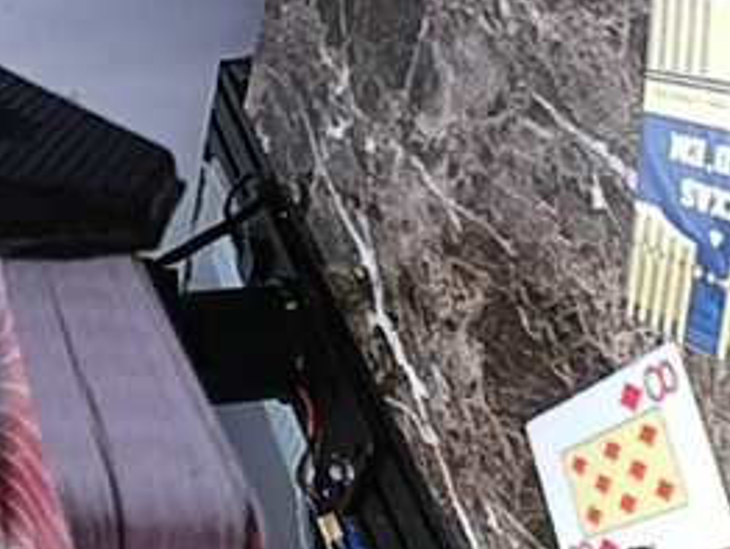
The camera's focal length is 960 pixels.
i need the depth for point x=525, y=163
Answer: roughly 32.8 cm
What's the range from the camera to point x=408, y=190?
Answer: roughly 41.0 cm
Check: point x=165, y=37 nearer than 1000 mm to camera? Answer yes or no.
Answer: yes
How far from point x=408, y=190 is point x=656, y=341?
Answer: roughly 16.1 cm
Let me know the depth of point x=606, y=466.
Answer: roughly 30.1 cm
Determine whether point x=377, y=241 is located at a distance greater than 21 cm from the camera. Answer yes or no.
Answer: yes
